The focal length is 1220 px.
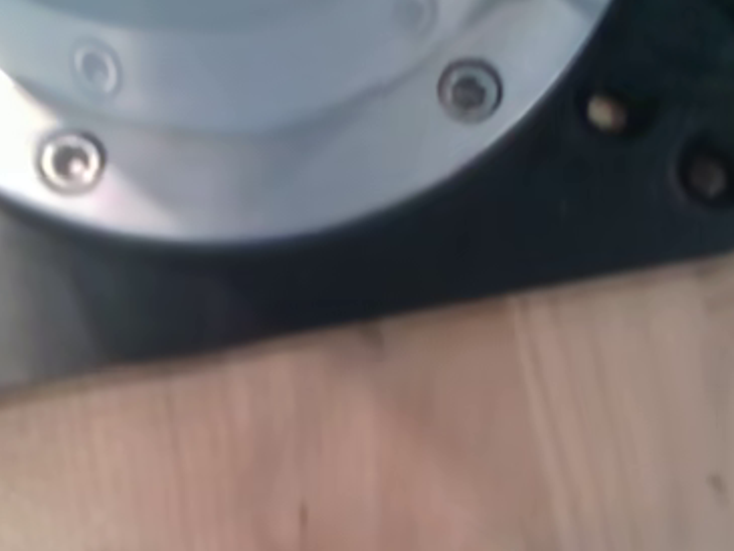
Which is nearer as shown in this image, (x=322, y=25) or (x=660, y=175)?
(x=322, y=25)

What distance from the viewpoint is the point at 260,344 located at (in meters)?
0.17

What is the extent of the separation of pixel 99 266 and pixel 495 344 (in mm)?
56

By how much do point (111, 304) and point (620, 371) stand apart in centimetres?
7.2

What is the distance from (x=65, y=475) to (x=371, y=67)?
0.268 ft

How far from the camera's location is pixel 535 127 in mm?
163

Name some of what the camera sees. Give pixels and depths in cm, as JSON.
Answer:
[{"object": "black mounting plate", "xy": [344, 286], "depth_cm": 15.9}, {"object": "round silver flange", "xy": [204, 97], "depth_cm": 11.9}]

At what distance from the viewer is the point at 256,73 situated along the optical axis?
11.5 centimetres

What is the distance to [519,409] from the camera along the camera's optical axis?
17.4 cm

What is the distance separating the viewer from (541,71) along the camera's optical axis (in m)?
0.16

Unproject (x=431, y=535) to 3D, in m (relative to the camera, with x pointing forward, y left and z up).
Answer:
(0.171, -0.009, -0.037)

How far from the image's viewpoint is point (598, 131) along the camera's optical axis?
161 mm

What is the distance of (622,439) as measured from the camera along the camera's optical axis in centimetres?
17.4

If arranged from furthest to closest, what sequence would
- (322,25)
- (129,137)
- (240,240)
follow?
1. (240,240)
2. (129,137)
3. (322,25)

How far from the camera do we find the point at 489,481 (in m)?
0.17

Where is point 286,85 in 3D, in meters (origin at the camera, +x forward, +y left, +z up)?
(0.119, 0.008, 0.018)

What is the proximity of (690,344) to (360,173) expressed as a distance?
5.6cm

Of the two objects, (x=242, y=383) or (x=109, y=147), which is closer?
(x=109, y=147)
